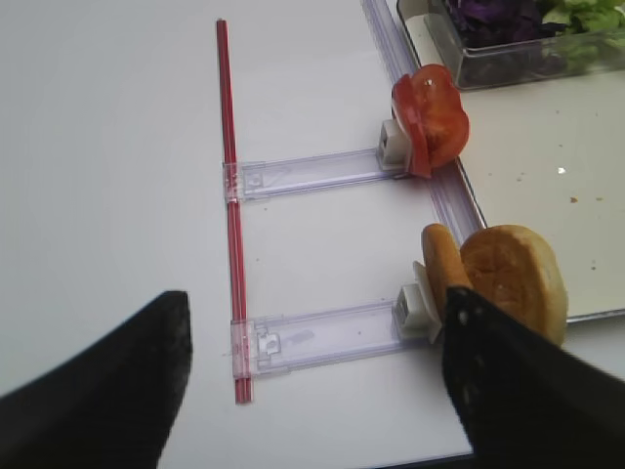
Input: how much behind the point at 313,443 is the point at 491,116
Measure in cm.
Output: 13.4 cm.
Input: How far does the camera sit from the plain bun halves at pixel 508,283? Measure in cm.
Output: 28.1 cm.
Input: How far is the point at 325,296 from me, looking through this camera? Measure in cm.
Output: 34.7 cm.
